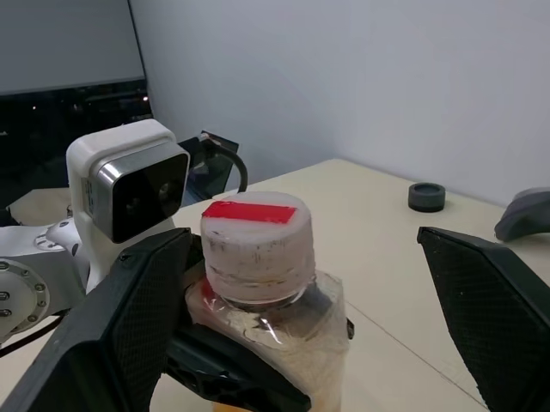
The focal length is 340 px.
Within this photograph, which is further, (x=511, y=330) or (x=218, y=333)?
(x=218, y=333)

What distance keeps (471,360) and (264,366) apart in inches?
2.38

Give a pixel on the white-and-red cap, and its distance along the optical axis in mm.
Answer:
[257, 245], 96 mm

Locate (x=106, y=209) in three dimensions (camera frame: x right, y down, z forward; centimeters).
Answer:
(-6.5, 0.2, 13.5)

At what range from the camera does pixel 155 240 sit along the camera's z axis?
3.41 inches

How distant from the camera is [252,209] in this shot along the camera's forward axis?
0.366 ft

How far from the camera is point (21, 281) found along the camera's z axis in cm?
19.5

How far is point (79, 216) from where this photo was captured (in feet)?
0.48

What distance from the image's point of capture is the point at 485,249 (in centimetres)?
7.6

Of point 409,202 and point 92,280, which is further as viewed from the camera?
point 409,202

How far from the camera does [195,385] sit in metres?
0.12

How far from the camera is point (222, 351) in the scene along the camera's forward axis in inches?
4.46

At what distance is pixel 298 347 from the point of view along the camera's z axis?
0.11 meters

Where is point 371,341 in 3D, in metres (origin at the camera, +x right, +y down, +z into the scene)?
(0.108, 0.146, 0.363)

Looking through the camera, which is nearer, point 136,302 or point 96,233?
point 136,302

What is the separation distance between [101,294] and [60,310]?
18.7 cm

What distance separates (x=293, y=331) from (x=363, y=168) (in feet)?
2.48
